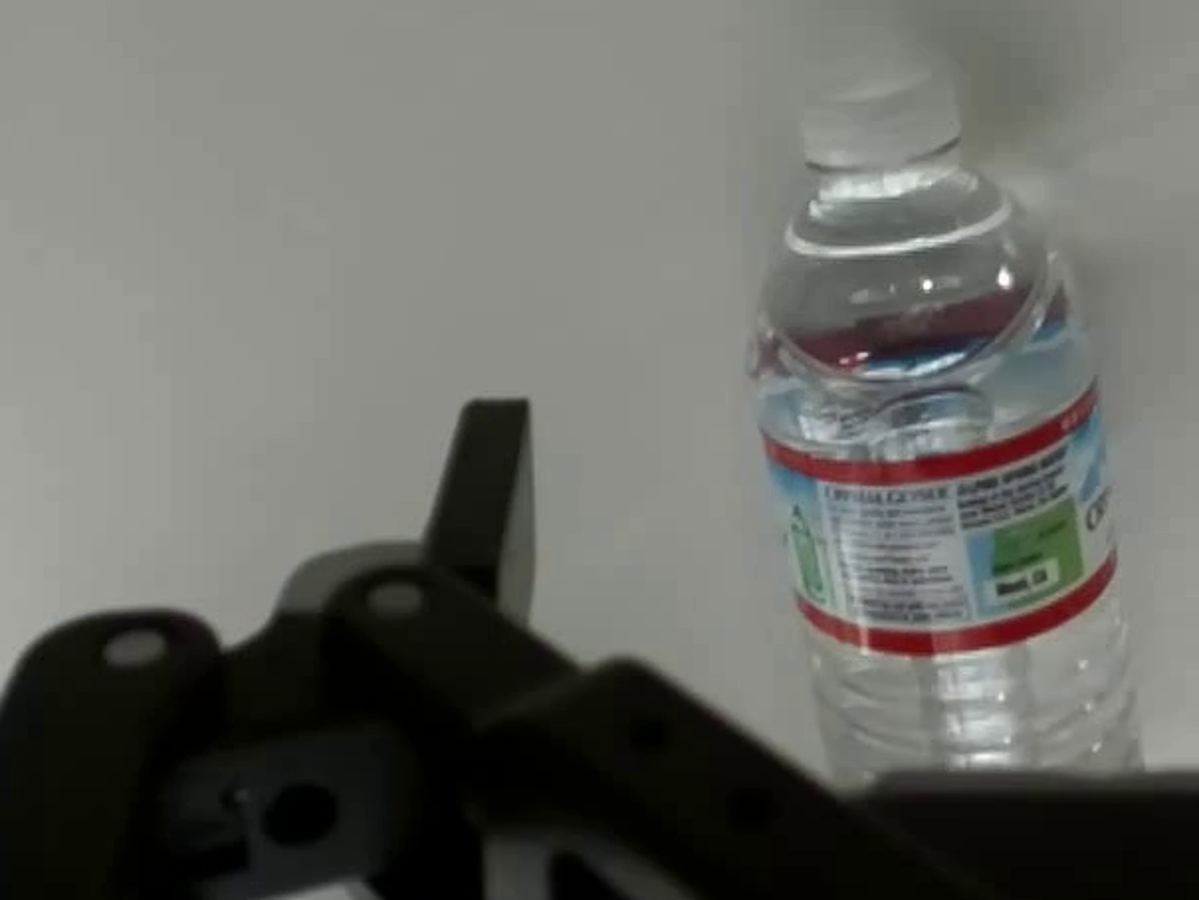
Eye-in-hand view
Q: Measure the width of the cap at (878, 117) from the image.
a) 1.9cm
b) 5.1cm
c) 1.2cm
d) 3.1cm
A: d
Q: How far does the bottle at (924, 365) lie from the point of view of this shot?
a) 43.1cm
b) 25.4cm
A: b
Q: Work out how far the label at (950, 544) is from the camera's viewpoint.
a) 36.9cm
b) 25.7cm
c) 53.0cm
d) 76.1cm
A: b
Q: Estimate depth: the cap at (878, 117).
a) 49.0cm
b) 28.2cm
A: b
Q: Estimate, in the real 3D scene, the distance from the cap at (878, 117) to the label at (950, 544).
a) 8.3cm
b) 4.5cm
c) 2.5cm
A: a
